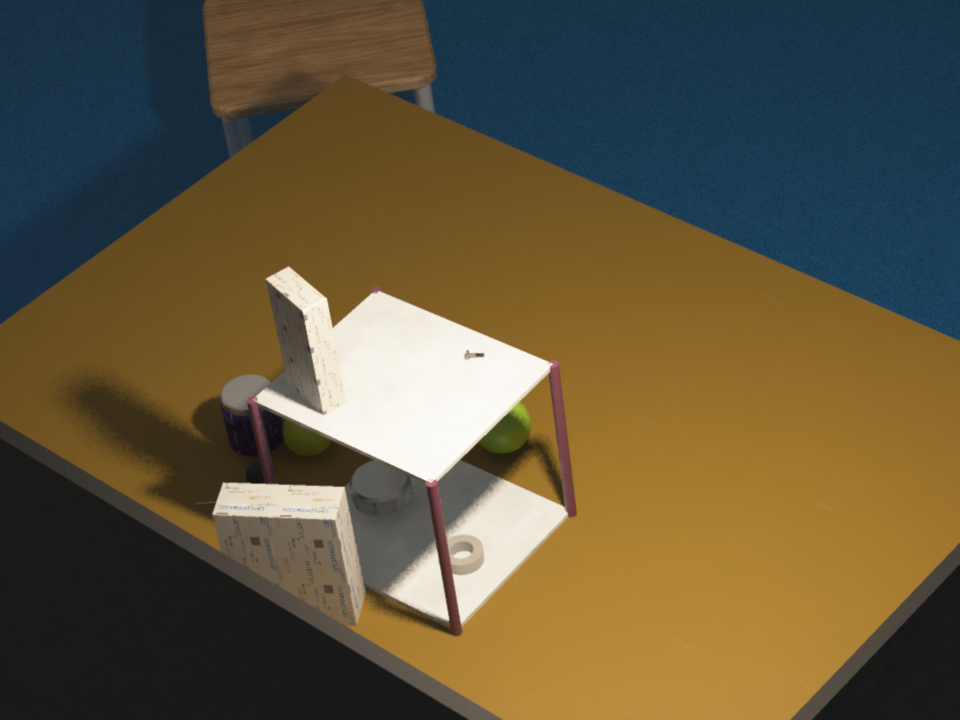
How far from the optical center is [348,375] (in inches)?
135.38

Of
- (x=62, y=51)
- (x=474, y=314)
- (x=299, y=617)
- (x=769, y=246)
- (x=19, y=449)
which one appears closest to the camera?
(x=299, y=617)

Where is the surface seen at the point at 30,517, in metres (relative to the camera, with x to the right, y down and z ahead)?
(-0.530, 0.186, 3.099)

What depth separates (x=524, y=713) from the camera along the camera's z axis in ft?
10.923

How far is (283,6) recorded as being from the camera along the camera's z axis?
5.270m

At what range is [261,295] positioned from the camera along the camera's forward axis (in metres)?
4.020

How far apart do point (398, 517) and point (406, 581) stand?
124 mm

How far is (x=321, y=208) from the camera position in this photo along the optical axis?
13.674ft

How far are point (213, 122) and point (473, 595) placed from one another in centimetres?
252.3

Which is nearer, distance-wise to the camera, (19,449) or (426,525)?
(19,449)

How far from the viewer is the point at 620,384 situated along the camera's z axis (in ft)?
12.391

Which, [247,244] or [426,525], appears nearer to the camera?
[426,525]

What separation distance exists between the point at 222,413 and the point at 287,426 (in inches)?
3.75

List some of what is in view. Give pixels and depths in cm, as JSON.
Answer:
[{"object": "can", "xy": [379, 489], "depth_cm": 360.7}, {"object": "box", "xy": [295, 542], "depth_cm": 338.7}]

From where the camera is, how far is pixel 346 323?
3519 millimetres

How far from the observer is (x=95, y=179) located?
568.2 centimetres

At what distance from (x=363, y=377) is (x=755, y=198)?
82.85 inches

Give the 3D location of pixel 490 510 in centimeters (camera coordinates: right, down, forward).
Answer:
(1.4, 20.6, 360.2)
